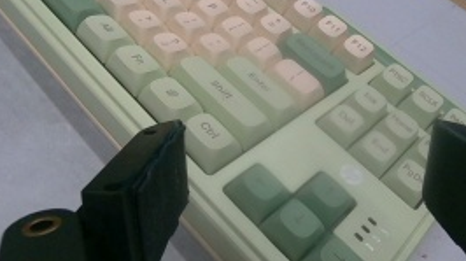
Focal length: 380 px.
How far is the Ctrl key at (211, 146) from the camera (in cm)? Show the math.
Real size ≈ 2.3 cm
Edges: (189, 119), (226, 163)
Size in the image = √((226 - 189)² + (163 - 119)²) = 57 px
Distance = focal length × real size / size in the image = 380 × 2.3 / 57 = 15.3 cm
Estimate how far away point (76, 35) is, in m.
0.171
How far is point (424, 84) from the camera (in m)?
0.217
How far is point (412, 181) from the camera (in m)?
0.162
